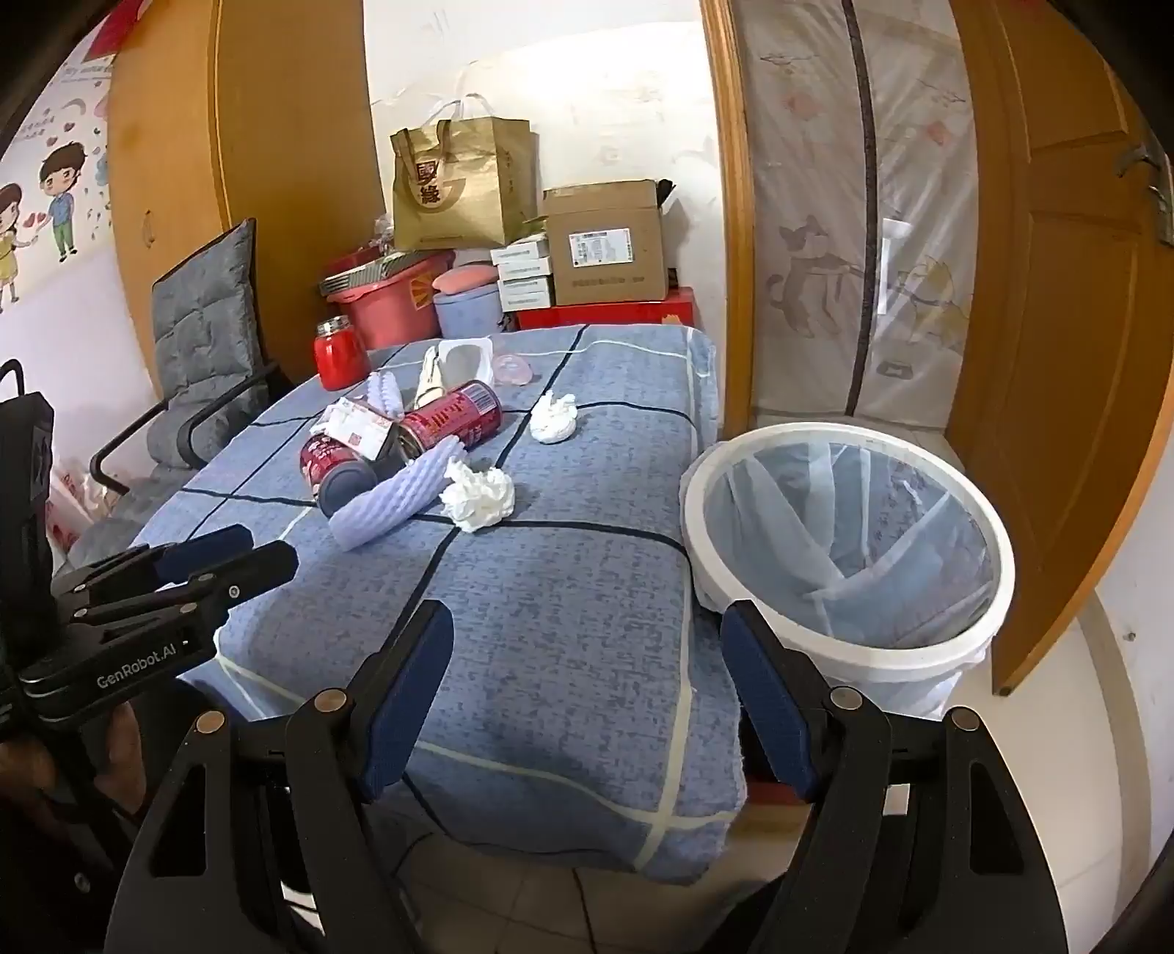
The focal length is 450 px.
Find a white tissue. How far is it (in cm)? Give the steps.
Pixel: (475, 501)
Edges: (470, 532), (482, 473)
Apparent span = sqrt((482 - 470)^2 + (532 - 473)^2) = 60 px
Actual span ≈ 3.8 cm
Depth = focal length * actual span / apparent span = 450 * 3.8 / 60 = 28.5 cm
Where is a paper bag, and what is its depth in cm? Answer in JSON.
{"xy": [462, 190], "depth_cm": 77.5}
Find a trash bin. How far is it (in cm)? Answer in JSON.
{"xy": [878, 564], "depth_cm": 35.1}
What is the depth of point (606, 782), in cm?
17.2
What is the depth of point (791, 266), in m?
1.11
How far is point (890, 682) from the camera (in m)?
0.17
